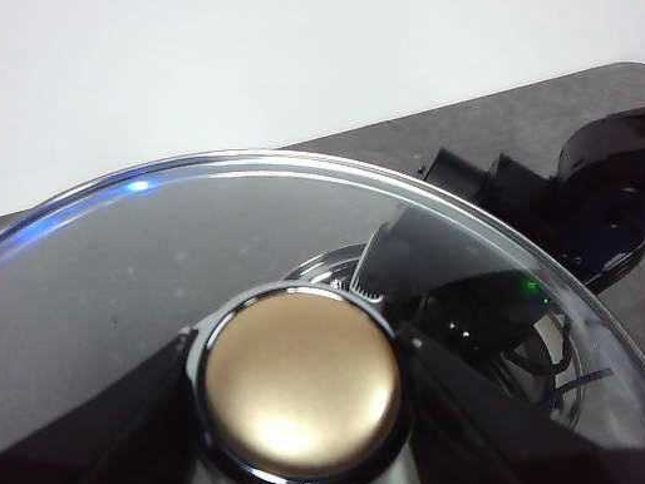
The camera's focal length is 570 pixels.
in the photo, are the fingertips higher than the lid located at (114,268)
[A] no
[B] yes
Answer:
A
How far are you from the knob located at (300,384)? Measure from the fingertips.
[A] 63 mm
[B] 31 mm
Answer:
B
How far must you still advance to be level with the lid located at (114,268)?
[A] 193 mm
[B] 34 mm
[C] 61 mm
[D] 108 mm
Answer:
C
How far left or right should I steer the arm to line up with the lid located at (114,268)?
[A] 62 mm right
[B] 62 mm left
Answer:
B
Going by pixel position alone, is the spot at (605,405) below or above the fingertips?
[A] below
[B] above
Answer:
A
